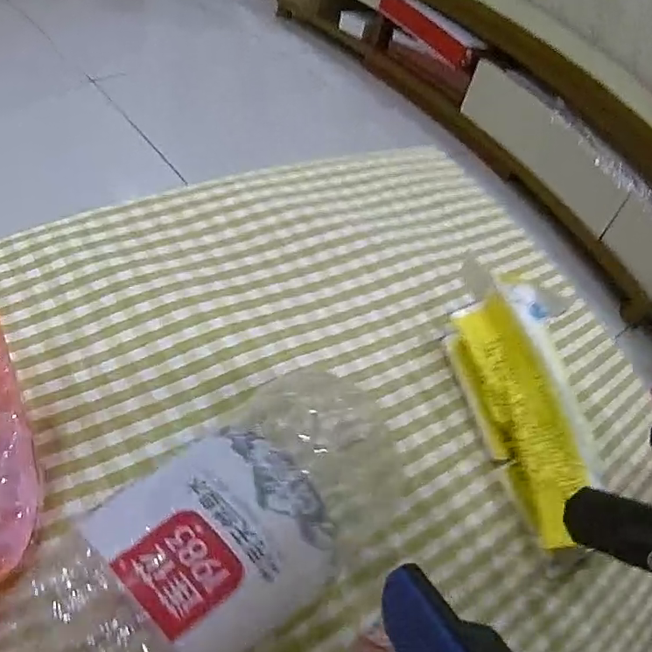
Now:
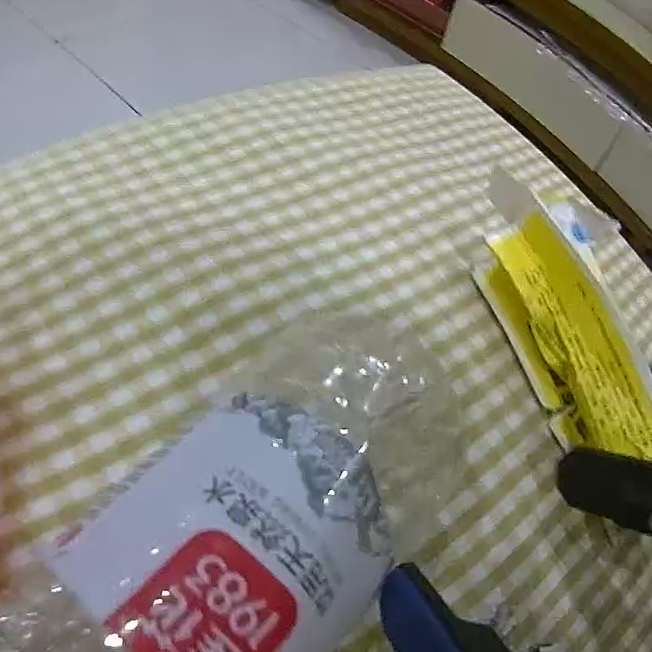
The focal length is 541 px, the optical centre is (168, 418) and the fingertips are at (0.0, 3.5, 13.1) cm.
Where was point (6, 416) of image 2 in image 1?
[50, 432]
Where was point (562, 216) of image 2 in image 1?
[523, 297]
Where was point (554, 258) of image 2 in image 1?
[508, 334]
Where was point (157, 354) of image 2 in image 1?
[173, 395]
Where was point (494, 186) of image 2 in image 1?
[464, 269]
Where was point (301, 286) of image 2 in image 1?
[294, 347]
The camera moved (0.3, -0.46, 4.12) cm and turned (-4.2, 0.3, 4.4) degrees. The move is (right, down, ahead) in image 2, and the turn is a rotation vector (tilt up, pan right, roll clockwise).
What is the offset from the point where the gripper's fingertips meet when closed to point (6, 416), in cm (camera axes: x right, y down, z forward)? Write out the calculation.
Same point in image 1: (50, 432)
Lens distortion: small
Corrected for the turn = (50, 432) rotated by (4.2, -0.3, -4.4) degrees = (47, 401)
Disparity in x = 47 - 6 = 41 px
Pixels from centre = 47 - 168 = -121 px
Depth = (focal length * move right - pixels from centre * move ahead) / disparity = (541 * 0.3 - (-121) * 4.12) / 41 = (162.3 - (-498.52)) / 41 = 660.82 / 41 = 16.1 cm
Right of the camera ≈ -5.0 cm
Down from the camera ≈ -0.1 cm
Offset = (right, down, depth) - fingertips = (-5.0, -0.1, 16.1) - (0.0, 3.5, 13.1) = (-5.0, -3.6, 3.0) cm
Between the fingers? no
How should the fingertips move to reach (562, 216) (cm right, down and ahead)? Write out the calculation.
Same point in image 1: (523, 297)
Lens distortion: too large to triangulate
Depth ≈ 15.5 cm
Right of the camera ≈ 15.1 cm
Down from the camera ≈ -7.7 cm
Offset = (right, down, depth) - fingertips = (15.1, -7.7, 15.5) - (0.0, 3.5, 13.1) = (15.1, -11.2, 2.4) cm
Between the fingers? no
